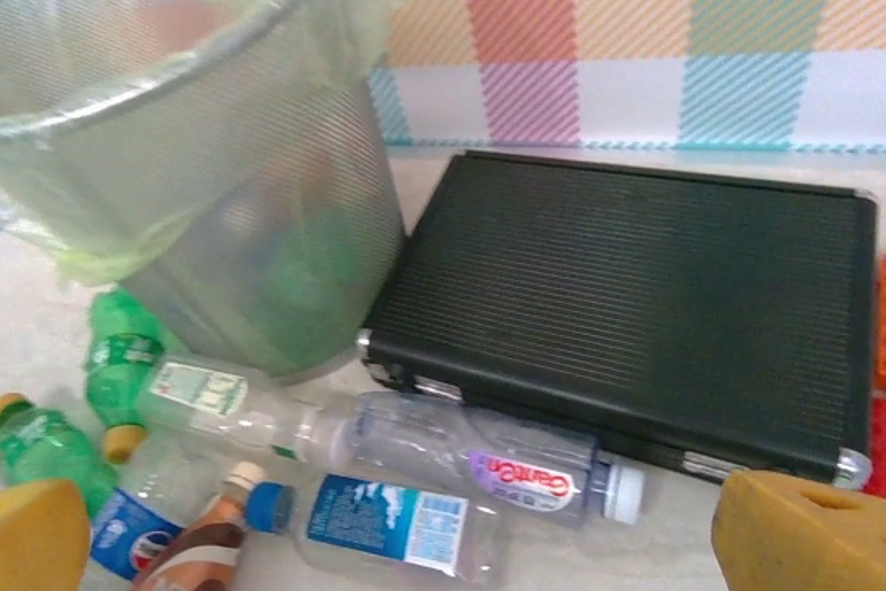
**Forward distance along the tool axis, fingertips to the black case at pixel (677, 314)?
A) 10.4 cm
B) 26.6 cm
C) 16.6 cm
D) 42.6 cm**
B

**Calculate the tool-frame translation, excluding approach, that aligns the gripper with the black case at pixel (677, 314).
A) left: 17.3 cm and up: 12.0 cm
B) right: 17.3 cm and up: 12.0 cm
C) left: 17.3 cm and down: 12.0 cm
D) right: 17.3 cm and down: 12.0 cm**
D

